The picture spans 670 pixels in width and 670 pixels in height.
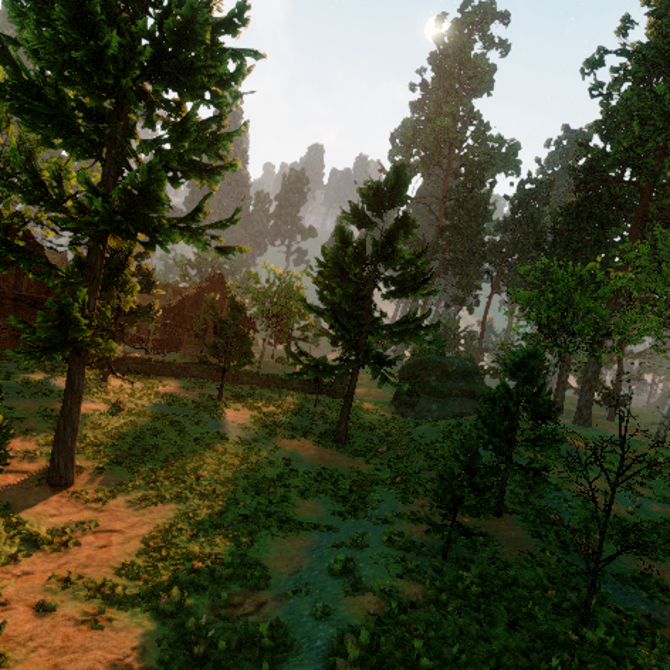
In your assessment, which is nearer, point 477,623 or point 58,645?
point 58,645

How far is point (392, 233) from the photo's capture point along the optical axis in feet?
68.8

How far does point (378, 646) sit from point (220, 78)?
14672mm

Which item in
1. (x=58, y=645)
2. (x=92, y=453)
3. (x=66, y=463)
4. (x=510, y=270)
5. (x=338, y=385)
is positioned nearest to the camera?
(x=58, y=645)

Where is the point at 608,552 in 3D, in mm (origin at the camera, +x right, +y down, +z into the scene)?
(8836, 7093, 14402)

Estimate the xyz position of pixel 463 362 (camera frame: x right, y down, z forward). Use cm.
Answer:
(918, 210, 3258)

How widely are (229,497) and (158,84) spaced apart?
13243 millimetres

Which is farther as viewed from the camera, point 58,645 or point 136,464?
point 136,464

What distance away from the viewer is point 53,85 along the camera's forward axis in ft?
48.7

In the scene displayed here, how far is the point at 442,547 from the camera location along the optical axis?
520 inches

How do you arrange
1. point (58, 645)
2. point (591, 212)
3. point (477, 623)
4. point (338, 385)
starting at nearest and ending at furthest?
1. point (58, 645)
2. point (477, 623)
3. point (338, 385)
4. point (591, 212)

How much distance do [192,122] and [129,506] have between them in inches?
473

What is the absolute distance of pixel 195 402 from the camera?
24.8 m

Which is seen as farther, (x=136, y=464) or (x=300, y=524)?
(x=136, y=464)

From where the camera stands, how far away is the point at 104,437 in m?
17.9

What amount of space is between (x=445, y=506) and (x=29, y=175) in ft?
50.1

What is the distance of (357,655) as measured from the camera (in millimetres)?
8024

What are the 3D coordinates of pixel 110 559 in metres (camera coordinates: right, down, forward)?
(-5.77, 5.79, 11.19)

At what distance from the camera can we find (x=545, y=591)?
11.3m

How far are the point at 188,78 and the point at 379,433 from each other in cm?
1985

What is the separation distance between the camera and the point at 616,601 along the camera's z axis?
449 inches

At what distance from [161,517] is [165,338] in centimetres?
3054

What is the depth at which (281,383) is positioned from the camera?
36.3 meters
